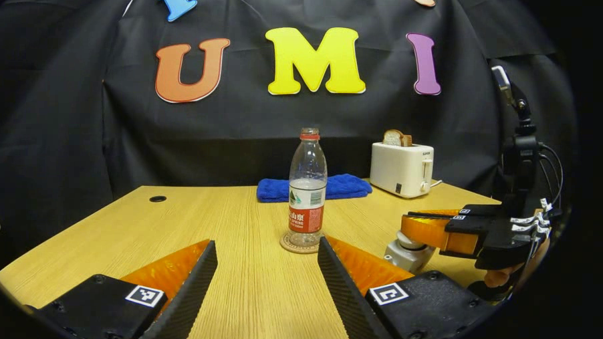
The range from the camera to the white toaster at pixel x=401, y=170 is 55 centimeters.
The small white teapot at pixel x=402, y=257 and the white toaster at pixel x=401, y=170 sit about 38 centimeters from each other.
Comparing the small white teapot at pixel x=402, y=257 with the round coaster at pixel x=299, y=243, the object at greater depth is the round coaster.
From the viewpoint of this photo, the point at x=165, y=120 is 59 centimeters away.
